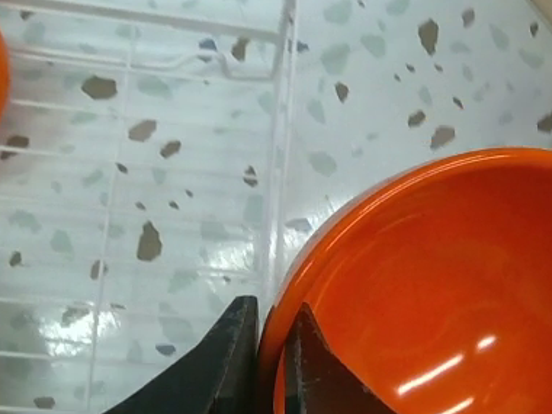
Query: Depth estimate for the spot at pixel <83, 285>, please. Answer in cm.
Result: It's 34 centimetres away.
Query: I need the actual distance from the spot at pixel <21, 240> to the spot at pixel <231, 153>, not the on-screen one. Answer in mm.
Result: Looks like 134 millimetres.
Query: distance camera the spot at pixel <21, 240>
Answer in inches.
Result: Close to 13 inches.
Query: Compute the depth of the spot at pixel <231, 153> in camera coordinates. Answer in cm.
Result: It's roughly 36 centimetres from the lens.
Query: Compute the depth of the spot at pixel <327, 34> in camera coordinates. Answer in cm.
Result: The camera is 37 centimetres from the spot at pixel <327, 34>.
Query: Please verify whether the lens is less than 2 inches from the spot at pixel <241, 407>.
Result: No.
